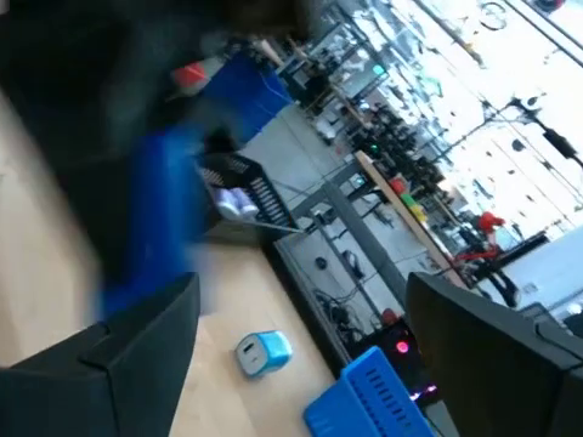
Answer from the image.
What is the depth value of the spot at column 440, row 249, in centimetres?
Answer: Estimated at 224 centimetres.
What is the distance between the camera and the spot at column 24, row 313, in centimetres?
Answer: Its depth is about 20 centimetres.
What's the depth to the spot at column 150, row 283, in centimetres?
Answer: Close to 12 centimetres.
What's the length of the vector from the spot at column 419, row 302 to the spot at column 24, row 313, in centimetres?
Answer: Close to 20 centimetres.
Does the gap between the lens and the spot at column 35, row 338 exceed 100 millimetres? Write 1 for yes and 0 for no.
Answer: 1
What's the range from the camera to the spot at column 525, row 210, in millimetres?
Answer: The spot at column 525, row 210 sits about 3446 millimetres away.
